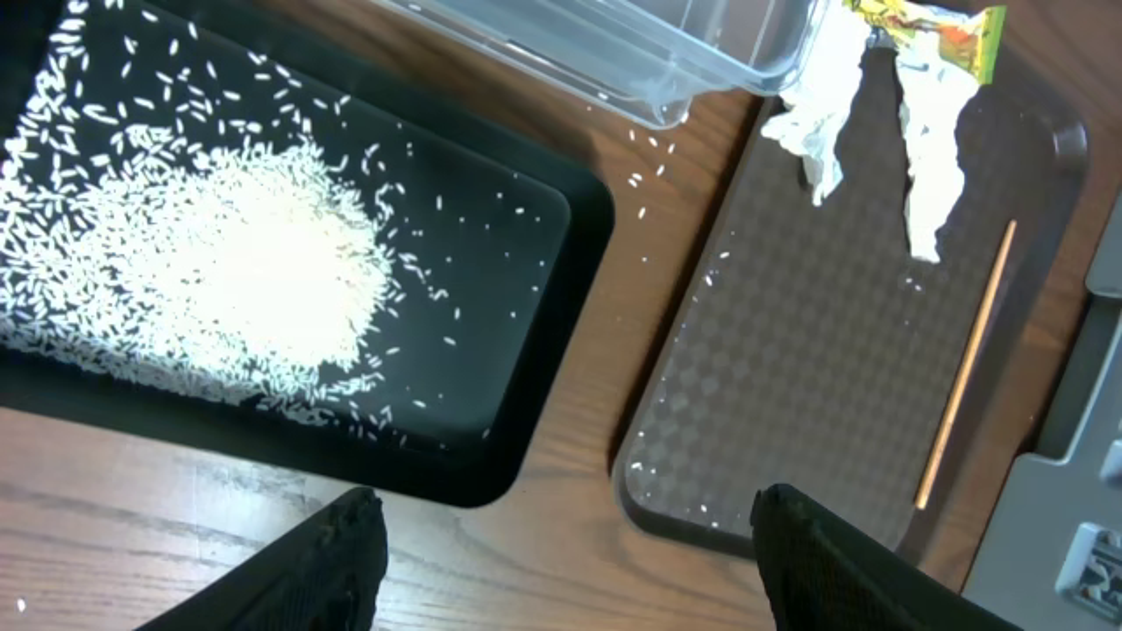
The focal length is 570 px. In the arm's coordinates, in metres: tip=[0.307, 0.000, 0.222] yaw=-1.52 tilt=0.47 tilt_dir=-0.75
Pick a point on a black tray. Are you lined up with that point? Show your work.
Black tray: at (481, 379)
Going straight down, the gripper lands at: (418, 324)
Error right in the image ≈ 0.034 m
Error up in the image ≈ -0.033 m
Image right, in the arm's axes = (cos(yaw), sin(yaw)) = (cos(-1.52), sin(-1.52)) = (0.051, -0.999)
Image up, in the arm's axes = (-sin(yaw), cos(yaw)) = (0.999, 0.051)
Move = error right · image right + error up · image up = 0.034 · (0.051, -0.999) + (-0.033) · (0.999, 0.051) = (-0.031, -0.036) m
Goal = tip + move = (0.307, 0.000) + (-0.031, -0.036) = (0.276, -0.036) m
Distance to move = √((-0.031)² + (-0.036)²) = 0.048 m
Lined up (within 0.02 m)? 0.048 ≥ 0.02, so no
